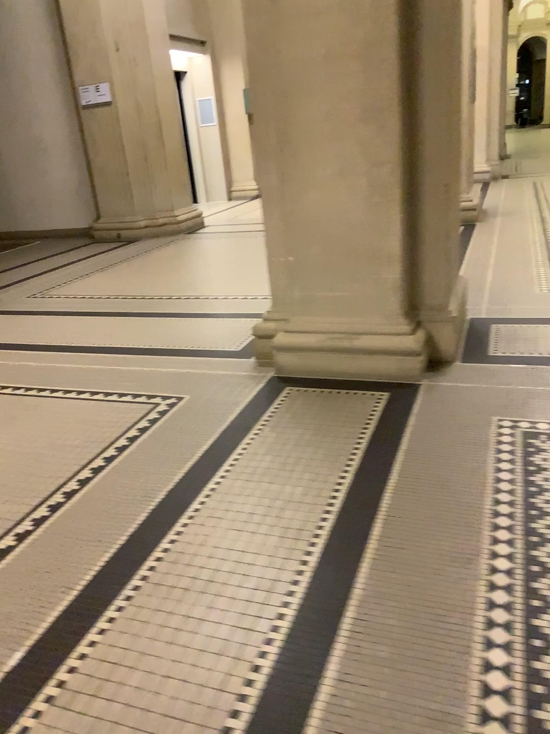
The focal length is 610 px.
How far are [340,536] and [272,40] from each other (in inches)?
80.0

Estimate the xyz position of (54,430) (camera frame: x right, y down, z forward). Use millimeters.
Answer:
(-949, 307, 2635)

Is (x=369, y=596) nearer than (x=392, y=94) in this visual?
Yes

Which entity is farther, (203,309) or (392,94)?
(203,309)

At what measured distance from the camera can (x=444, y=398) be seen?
2551 millimetres

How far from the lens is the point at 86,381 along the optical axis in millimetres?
3148

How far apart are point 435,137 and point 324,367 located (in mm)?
1104

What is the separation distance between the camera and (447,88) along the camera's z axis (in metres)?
2.51

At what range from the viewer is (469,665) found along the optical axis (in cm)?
131

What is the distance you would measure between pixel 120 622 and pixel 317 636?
1.64ft

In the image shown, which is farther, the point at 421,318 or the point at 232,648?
the point at 421,318

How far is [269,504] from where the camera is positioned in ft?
6.39

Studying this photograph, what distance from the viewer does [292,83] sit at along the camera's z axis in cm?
255

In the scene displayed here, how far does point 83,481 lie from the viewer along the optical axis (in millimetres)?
2203

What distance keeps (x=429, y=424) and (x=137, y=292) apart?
3103mm

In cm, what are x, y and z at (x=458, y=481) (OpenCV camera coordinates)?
(60, 40, 196)

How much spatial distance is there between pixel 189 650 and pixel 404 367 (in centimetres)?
168

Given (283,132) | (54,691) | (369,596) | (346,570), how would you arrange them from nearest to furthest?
(54,691), (369,596), (346,570), (283,132)

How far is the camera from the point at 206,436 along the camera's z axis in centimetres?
245

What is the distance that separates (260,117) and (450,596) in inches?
84.6

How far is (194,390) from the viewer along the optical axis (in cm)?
290

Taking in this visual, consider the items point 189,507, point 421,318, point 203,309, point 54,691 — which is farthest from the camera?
point 203,309

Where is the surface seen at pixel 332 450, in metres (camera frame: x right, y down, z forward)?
(0.22, 0.33, 2.24)
